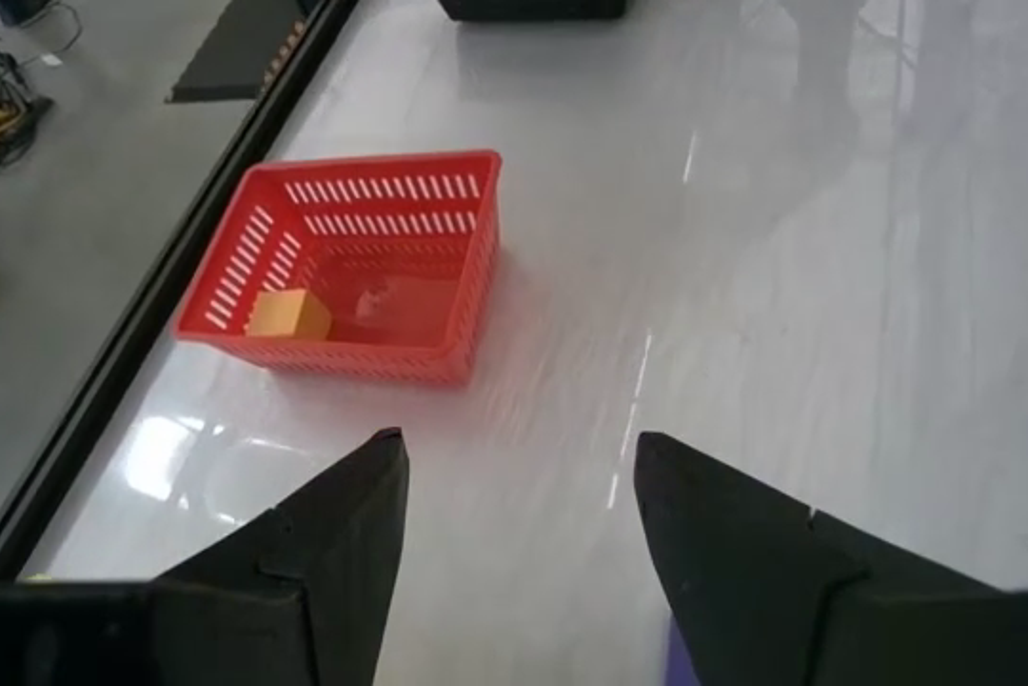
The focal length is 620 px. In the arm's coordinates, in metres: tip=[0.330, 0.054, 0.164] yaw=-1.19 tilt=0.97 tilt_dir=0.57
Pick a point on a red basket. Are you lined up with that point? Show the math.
Red basket: at (368, 229)
Going straight down, the gripper lands at: (607, 621)
Gap right in the image: about -0.105 m
Gap up in the image: about 0.206 m
Image right, in the arm's axes = (cos(yaw), sin(yaw)) = (cos(-1.19), sin(-1.19)) = (0.372, -0.928)
Image up, in the arm's axes = (-sin(yaw), cos(yaw)) = (0.928, 0.372)
Move = gap right * image right + gap up * image up = -0.105 * (0.372, -0.928) + 0.206 * (0.928, 0.372) = (0.152, 0.174) m
Target = tip + move = (0.330, 0.054) + (0.152, 0.174) = (0.482, 0.228) m
Distance to move = sqrt(0.152^2 + 0.174^2) = 0.231 m
Lined up (within 0.02 m)? 0.231 >= 0.02, so no
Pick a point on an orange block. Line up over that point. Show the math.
Orange block: at (292, 315)
Going straight down, the gripper lands at: (607, 621)
Gap right in the image: about -0.138 m
Gap up in the image: about 0.146 m
Image right, in the arm's axes = (cos(yaw), sin(yaw)) = (cos(-1.19), sin(-1.19)) = (0.372, -0.928)
Image up, in the arm's axes = (-sin(yaw), cos(yaw)) = (0.928, 0.372)
Move = gap right * image right + gap up * image up = -0.138 * (0.372, -0.928) + 0.146 * (0.928, 0.372) = (0.084, 0.182) m
Target = tip + move = (0.330, 0.054) + (0.084, 0.182) = (0.414, 0.236) m
Distance to move = sqrt(0.084^2 + 0.182^2) = 0.200 m
Lined up before moving (within 0.02 m)? 0.200 >= 0.02, so no
